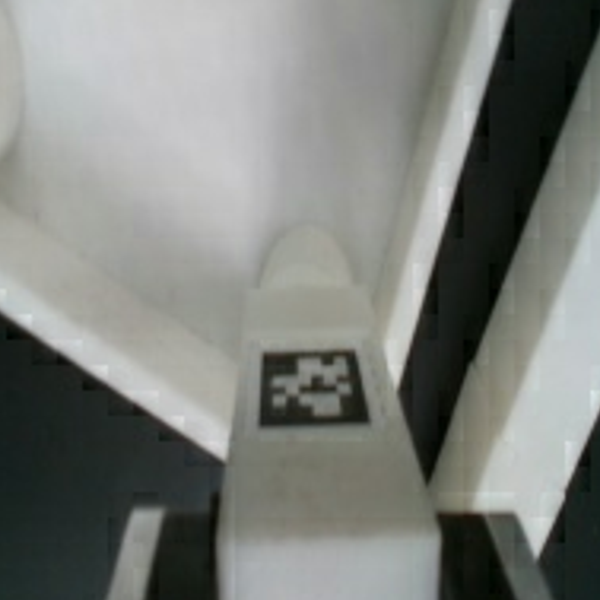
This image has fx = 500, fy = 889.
nearer item, the leg at (312, 411) vs the point at (515, 192):
The leg at (312, 411)
the point at (569, 407)/the point at (14, 198) closer to camera:
The point at (569, 407)
the slab at (201, 125) z-depth:
16 centimeters
